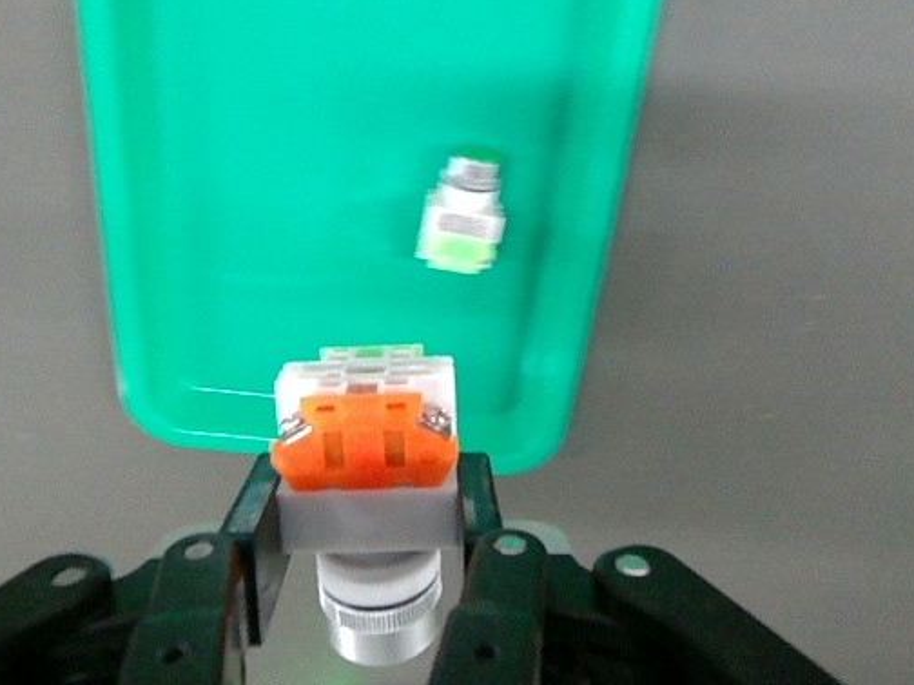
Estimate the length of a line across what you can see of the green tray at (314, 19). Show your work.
Physical size ~ 26.3 cm
Edge pixels: (91, 128), (622, 179)
Size in pixels = sqrt((622 - 91)**2 + (179 - 128)**2) = 533 px
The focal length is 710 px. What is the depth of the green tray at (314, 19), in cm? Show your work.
Depth = focal length * physical size / size in pixels = 710 * 26.3 / 533 = 35.0 cm
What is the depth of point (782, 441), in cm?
45.1
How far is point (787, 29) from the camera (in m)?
0.343
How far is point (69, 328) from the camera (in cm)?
42.7
